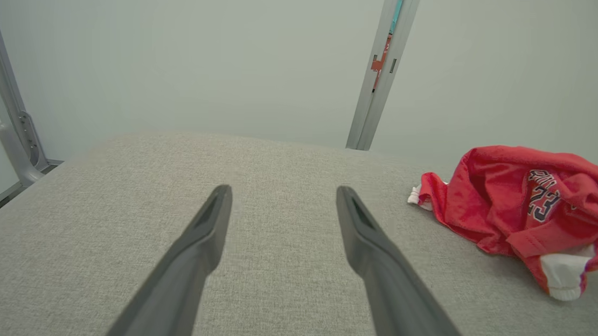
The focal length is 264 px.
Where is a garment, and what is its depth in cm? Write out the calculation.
Position in the image: (519, 205)
Endpoints: (497, 254), (563, 153)
Apparent size = √((563 − 497)² + (254 − 153)²) = 121 px
Real size ≈ 11.2 cm
Distance from the camera = focal length × real size / apparent size = 264 × 11.2 / 121 = 24.4 cm
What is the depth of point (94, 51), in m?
0.68
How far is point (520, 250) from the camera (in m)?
0.23
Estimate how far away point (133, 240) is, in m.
0.24
